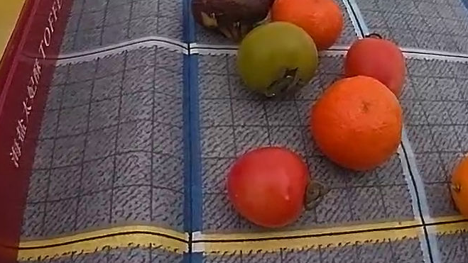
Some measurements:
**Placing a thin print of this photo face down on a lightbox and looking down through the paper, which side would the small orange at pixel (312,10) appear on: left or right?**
left

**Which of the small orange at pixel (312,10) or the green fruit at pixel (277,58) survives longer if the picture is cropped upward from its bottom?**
the small orange

